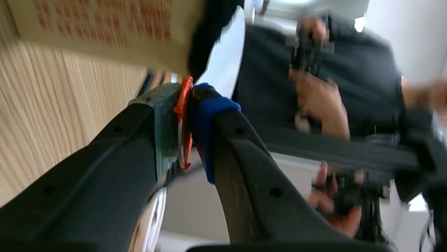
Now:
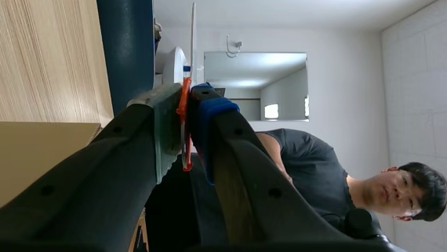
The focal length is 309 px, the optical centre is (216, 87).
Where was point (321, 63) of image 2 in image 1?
out of view
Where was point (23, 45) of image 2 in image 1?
out of view
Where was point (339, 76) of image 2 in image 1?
out of view
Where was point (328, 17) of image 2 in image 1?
out of view
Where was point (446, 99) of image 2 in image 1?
out of view
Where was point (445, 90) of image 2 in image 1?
out of view
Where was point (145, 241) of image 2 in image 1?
hidden
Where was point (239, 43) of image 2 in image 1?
out of view
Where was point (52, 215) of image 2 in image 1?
on the gripper
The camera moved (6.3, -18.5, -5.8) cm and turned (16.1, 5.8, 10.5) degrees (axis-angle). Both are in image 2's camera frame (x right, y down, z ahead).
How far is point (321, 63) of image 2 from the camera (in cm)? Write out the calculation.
Match in image 1: out of view, so can't triangulate
Estimated depth: about 284.1 cm
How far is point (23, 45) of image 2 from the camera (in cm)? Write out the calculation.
Match in image 1: out of view, so can't triangulate
Estimated depth: about 29.4 cm
